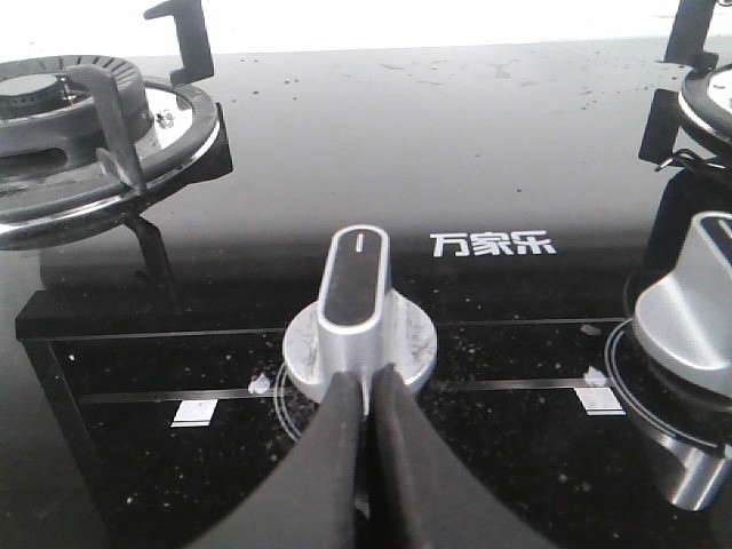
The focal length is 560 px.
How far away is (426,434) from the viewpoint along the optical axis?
0.08 metres

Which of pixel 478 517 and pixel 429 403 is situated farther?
pixel 429 403

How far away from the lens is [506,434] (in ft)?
0.50

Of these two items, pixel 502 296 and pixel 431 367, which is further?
pixel 502 296

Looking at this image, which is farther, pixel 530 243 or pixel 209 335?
pixel 530 243

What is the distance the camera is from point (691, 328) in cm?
15.2

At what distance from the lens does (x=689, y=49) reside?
35.7 cm

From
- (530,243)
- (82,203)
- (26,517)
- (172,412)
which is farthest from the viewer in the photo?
(82,203)

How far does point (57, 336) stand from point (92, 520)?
0.07m

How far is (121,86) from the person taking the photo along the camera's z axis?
0.29 m

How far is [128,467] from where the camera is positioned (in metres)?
0.15

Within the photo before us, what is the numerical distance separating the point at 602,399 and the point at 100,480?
137 millimetres

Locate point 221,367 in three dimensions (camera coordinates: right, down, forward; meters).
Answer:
(-0.045, 0.036, 0.175)

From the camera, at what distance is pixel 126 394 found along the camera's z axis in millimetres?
169

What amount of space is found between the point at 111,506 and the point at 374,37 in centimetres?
48.5

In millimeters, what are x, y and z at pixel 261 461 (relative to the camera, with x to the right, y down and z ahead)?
(-27, 55, 148)

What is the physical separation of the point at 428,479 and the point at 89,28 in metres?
0.59

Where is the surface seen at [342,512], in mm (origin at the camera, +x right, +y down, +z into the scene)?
(-3, 29, 63)

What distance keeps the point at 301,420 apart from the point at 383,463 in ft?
0.27

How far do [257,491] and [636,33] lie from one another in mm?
532

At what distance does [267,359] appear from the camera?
6.97 inches

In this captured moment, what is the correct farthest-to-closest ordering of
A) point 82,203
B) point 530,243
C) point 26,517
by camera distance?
1. point 82,203
2. point 530,243
3. point 26,517

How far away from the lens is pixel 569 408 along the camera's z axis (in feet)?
0.52
